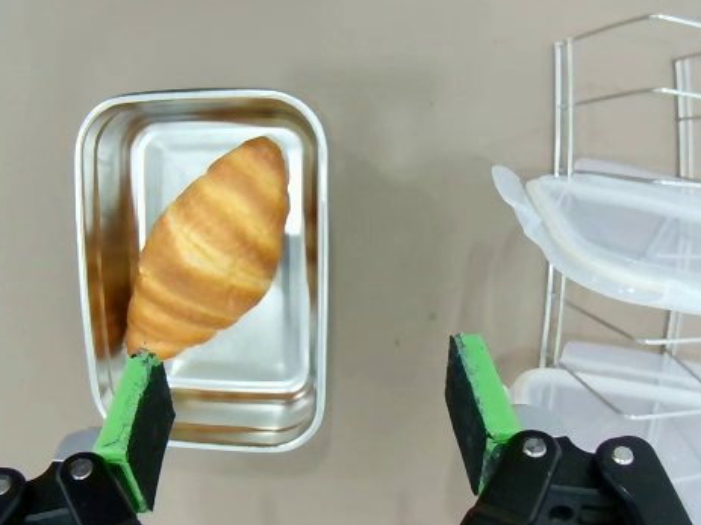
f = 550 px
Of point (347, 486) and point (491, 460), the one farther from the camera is point (347, 486).
